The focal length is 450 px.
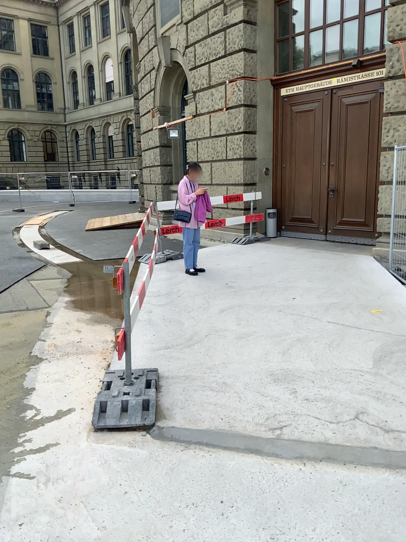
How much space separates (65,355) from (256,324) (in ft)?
6.14

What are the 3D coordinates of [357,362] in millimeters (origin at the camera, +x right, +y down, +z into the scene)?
(1270, 766, 3723)

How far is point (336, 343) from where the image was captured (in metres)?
4.10

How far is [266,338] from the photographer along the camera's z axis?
4.23 metres

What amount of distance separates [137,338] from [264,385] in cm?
145

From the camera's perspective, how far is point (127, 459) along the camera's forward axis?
2.55 metres

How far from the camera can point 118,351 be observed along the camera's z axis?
3.12 m

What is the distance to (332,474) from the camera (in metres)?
2.44

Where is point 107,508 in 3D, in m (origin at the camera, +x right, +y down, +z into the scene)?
(-0.46, 1.15, 2.16)

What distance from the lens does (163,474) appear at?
2426mm

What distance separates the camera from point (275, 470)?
8.10 ft

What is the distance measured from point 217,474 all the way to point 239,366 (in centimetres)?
131

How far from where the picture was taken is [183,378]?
11.4ft

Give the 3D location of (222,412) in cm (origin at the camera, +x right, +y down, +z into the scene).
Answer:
(12, 96, 300)

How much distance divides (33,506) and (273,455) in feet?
4.24

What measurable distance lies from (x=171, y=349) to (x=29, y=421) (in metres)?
1.41

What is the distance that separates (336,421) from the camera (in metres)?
2.89
